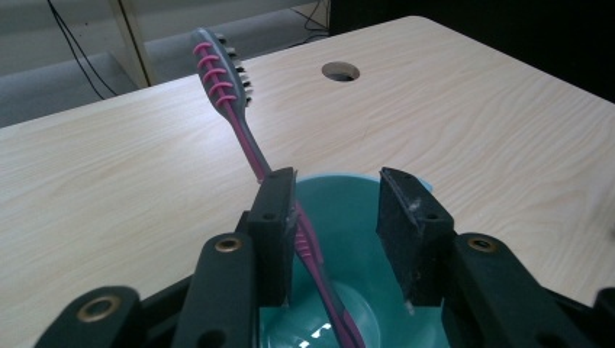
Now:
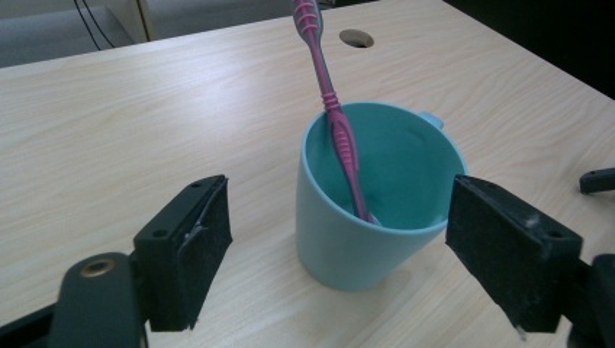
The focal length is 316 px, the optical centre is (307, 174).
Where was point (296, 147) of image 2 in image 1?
hidden
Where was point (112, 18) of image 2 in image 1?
[114, 62]
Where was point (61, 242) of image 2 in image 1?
out of view
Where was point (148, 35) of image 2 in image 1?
[147, 77]
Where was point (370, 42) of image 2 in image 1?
[356, 74]
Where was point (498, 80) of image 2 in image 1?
[502, 104]
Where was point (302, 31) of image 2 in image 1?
[217, 103]
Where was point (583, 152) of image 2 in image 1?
[614, 184]
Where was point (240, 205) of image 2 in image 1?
hidden
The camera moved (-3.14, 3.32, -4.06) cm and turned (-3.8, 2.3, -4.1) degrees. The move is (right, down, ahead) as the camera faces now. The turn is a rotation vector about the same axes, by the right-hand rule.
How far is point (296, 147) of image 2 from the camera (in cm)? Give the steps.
Same point in image 1: hidden, so can't triangulate
Estimated depth ≈ 29.3 cm
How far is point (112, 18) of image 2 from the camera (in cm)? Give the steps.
Same point in image 1: (114, 62)
Lens distortion: small
Corrected for the turn = (114, 62) rotated by (3.8, -2.3, 4.1) degrees = (100, 20)
Parallax in x = 100 − 112 = -12 px
Pixels from centre = 100 − 307 = -207 px
Depth = (focal length × move right − pixels from centre × move ahead) / parallax = (316 × (-3.14) − (-207) × (-4.06)) / (-12) = (-992.24 − 840.42) / (-12) = -1832.66 / (-12) = 152.7 cm
